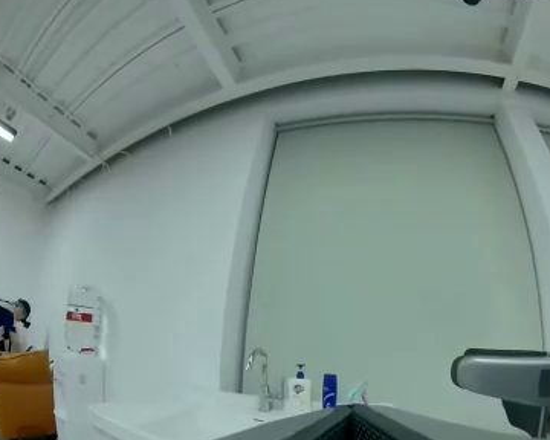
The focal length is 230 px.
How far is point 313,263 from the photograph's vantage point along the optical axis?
114.8 cm

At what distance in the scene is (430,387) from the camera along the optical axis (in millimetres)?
639

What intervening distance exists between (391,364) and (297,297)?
56.0 centimetres

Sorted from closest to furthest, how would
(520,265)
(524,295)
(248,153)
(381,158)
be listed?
(524,295), (520,265), (381,158), (248,153)

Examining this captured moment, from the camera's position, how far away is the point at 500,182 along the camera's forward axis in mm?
931

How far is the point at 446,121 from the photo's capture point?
1268 mm

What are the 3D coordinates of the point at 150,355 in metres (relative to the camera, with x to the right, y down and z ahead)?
(-0.732, 0.681, 1.126)

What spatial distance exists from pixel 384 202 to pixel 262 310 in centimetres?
86.6

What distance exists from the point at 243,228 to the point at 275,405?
0.879 meters

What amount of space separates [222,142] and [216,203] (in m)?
0.520

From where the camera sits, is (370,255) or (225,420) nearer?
(225,420)

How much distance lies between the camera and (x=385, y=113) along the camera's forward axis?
1432 mm

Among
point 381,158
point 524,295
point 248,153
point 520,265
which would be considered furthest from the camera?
point 248,153

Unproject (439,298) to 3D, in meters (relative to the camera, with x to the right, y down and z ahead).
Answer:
(0.724, 0.326, 0.807)

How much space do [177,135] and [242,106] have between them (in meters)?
0.608

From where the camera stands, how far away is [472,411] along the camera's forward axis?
496 mm

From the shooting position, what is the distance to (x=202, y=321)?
106.7cm

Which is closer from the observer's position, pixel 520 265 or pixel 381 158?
pixel 520 265

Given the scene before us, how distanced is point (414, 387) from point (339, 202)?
1.017m

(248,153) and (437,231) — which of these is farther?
(248,153)

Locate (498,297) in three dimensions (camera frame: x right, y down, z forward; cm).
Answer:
(100.1, 29.6, 68.1)

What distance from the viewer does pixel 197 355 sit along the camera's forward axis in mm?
996

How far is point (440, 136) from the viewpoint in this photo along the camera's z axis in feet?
4.022
